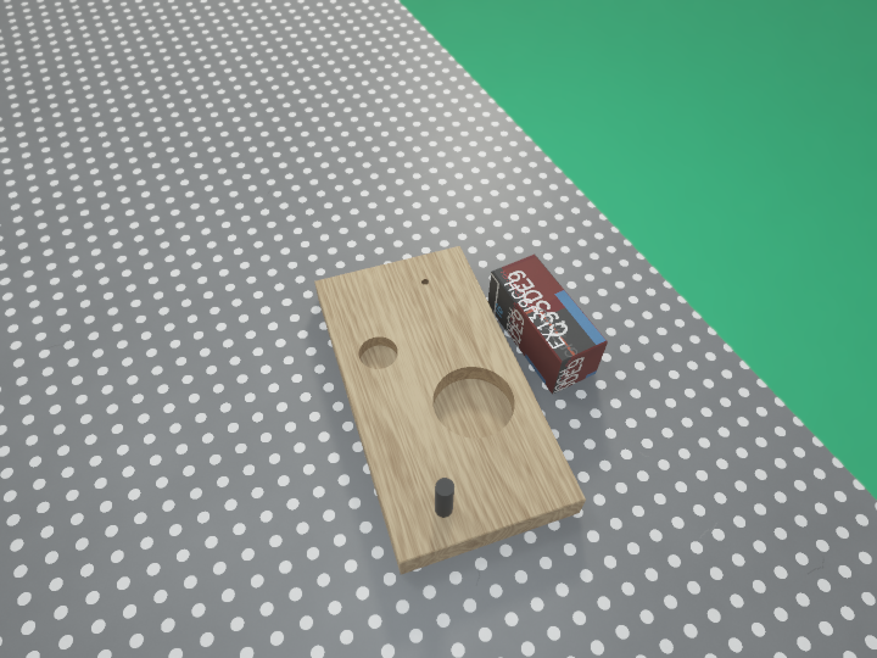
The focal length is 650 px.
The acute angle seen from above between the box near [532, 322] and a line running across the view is 62 degrees.
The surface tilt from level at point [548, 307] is 0 degrees.
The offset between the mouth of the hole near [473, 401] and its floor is 12 millimetres.
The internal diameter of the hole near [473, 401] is 41 millimetres.
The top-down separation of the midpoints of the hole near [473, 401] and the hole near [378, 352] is 57 millimetres.
